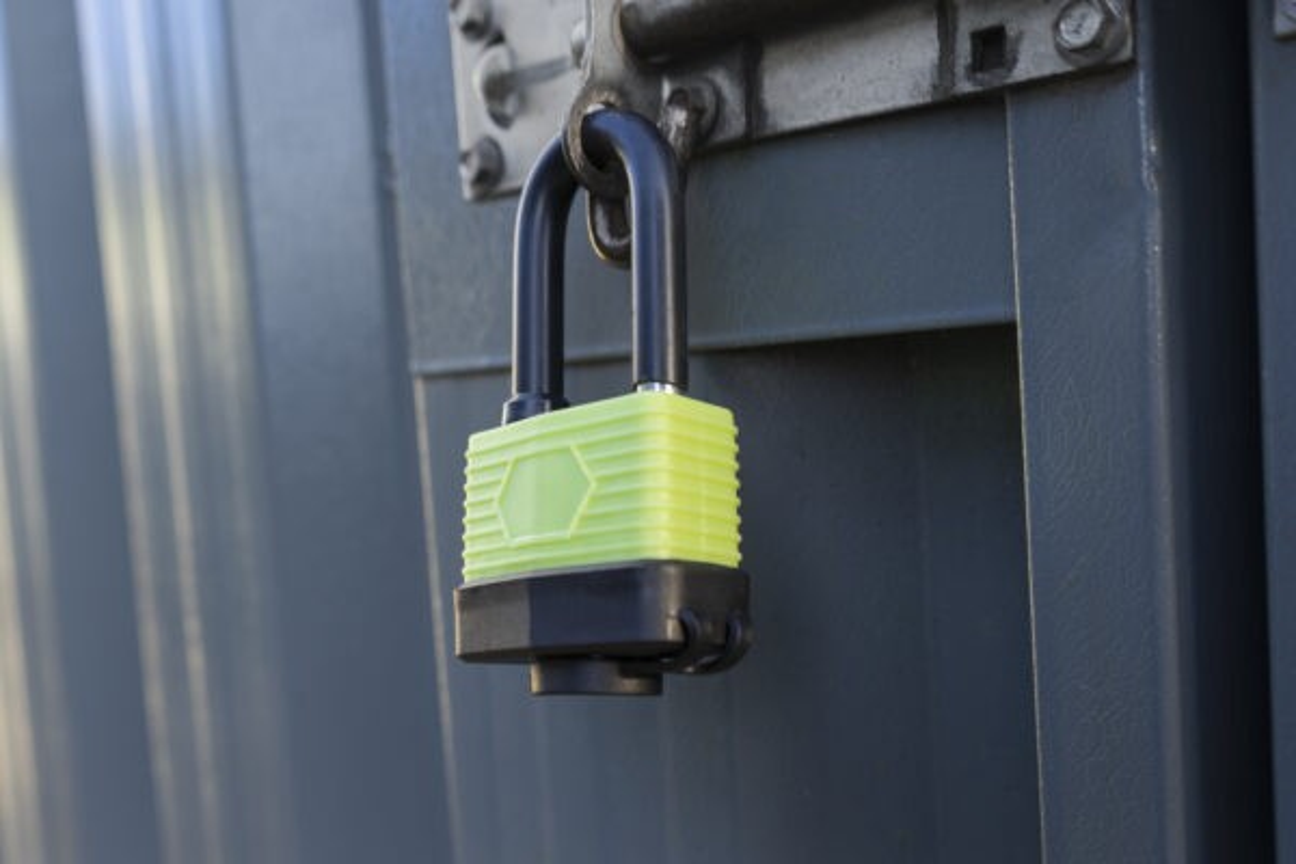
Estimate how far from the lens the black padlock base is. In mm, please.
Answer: 370 millimeters from the camera.
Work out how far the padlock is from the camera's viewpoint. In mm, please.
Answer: Somewhere near 375 millimeters.
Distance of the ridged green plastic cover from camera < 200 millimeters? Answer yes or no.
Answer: No
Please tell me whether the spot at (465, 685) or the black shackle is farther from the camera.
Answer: The spot at (465, 685) lies farther out.
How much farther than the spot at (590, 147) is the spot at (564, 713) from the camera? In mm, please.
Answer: Around 72 millimeters deeper.
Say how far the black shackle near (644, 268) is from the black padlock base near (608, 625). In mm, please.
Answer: ~65 millimeters
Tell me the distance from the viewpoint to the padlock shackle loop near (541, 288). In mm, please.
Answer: It's roughly 408 millimeters from the lens.
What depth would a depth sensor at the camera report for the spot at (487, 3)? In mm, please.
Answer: Looks like 450 millimeters.
